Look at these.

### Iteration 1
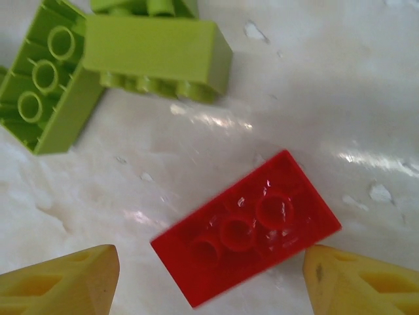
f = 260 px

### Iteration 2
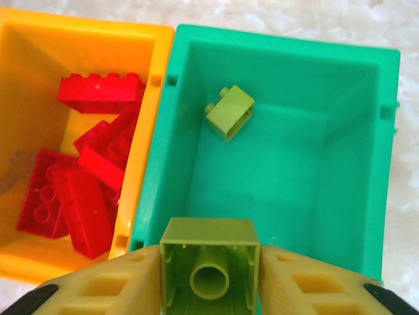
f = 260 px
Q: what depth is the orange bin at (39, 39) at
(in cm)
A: 16.9 cm
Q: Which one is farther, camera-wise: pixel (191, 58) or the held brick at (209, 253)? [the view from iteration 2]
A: pixel (191, 58)
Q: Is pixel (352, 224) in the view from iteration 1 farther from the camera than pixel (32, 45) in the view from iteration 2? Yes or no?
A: no
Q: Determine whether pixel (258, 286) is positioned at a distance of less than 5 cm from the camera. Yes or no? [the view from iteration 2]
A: no
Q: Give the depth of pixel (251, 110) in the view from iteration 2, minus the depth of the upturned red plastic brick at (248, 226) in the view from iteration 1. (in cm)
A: 10.5 cm
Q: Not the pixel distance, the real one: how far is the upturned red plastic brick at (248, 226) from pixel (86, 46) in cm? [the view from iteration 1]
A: 8.7 cm
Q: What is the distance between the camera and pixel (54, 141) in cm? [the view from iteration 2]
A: 21.6 cm
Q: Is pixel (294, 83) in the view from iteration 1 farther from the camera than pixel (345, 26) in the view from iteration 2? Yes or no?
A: no
